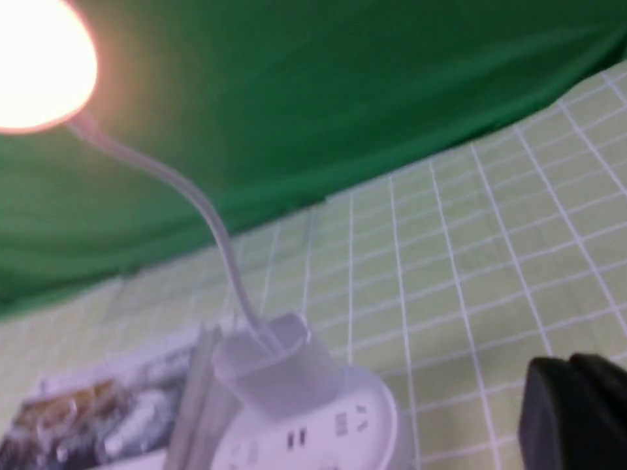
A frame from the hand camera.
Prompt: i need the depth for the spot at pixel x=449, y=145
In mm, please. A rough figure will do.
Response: 649 mm

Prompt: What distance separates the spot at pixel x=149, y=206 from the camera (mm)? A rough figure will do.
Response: 747 mm

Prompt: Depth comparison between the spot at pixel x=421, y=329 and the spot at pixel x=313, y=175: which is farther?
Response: the spot at pixel x=313, y=175

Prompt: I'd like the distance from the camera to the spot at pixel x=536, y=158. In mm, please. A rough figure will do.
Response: 556 mm

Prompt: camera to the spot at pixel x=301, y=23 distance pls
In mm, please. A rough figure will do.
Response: 597 mm

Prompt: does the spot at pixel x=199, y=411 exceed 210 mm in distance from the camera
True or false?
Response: true

